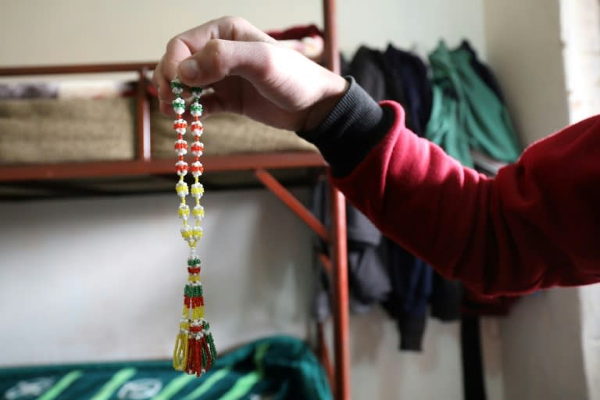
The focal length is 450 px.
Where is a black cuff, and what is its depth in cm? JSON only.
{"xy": [350, 130], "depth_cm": 40.5}
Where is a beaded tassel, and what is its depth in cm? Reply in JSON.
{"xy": [192, 312], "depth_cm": 35.9}
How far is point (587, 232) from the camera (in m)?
0.371
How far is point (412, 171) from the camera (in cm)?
42.0
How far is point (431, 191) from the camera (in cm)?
42.2
